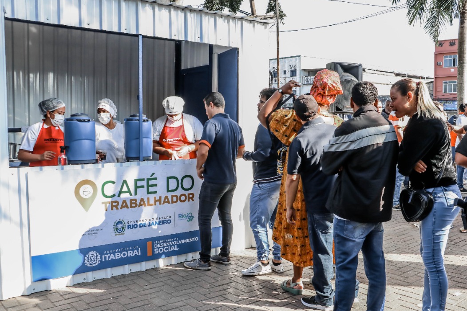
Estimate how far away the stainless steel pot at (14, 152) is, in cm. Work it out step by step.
Opposite edges: (13, 142), (14, 159)
Actual span ≈ 27.6 cm
Span in pixels = √((14 - 13)² + (159 - 142)²) = 17 px
Focal length ≈ 460 px
Distance from the camera = focal length · actual span / span in pixels = 460 · 27.6 / 17 = 746.8 cm
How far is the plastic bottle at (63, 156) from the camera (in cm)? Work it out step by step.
Opposite edges: (63, 145), (62, 165)
Actual span ≈ 19.7 cm
Span in pixels = √((63 - 62)² + (165 - 145)²) = 20 px
Distance from the camera = focal length · actual span / span in pixels = 460 · 19.7 / 20 = 453.1 cm
